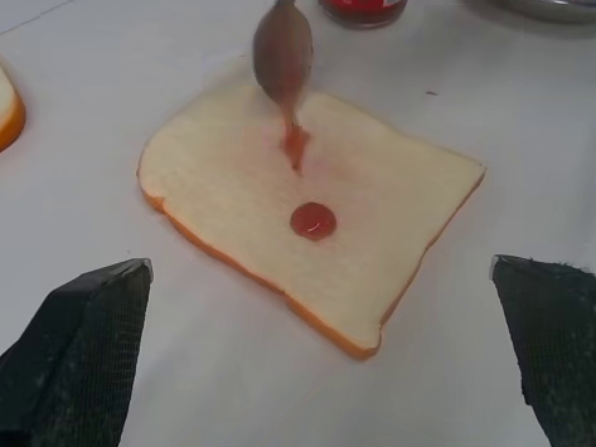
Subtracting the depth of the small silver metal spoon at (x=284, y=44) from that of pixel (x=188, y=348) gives -0.029m.
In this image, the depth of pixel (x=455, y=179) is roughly 0.229m.
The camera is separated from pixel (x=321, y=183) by 0.223m.
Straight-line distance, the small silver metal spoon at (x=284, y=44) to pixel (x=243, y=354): 0.128m.
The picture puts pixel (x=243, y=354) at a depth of 0.181m.
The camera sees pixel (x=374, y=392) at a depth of 0.175m.
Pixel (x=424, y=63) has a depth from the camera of 0.295m.
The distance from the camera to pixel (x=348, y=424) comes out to 0.167m.
